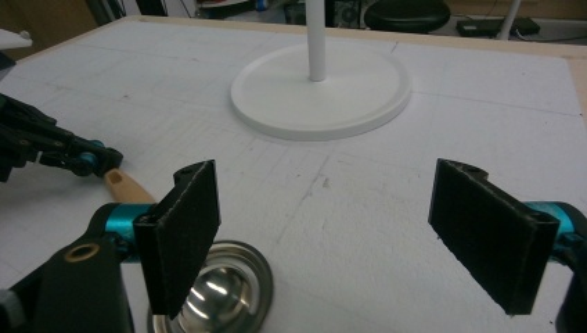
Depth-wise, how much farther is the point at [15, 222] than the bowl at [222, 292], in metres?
0.069 metres

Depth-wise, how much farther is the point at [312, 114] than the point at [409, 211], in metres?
0.083 metres

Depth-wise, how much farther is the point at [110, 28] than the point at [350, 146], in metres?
0.361 metres

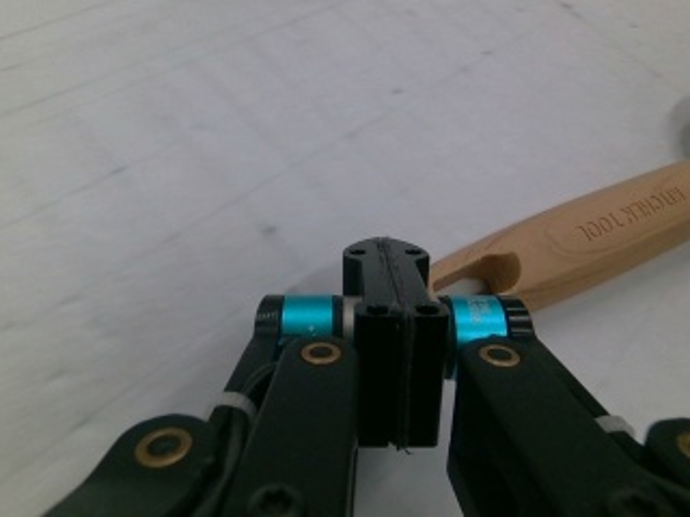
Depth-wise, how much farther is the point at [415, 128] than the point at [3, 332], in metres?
0.053 metres

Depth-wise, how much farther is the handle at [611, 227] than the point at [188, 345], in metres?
0.025 metres

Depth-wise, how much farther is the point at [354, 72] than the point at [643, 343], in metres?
0.025 metres

